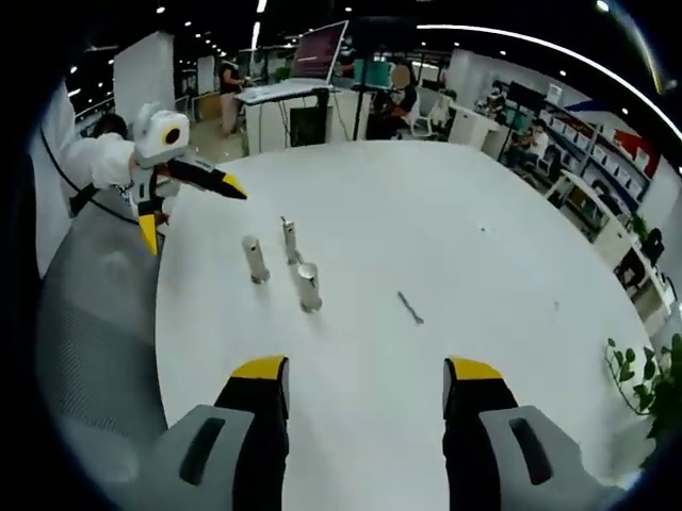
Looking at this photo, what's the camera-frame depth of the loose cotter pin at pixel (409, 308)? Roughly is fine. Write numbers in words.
eleven inches
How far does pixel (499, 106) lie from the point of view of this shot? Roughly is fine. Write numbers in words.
one hundred eight inches
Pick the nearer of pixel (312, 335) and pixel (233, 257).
pixel (312, 335)
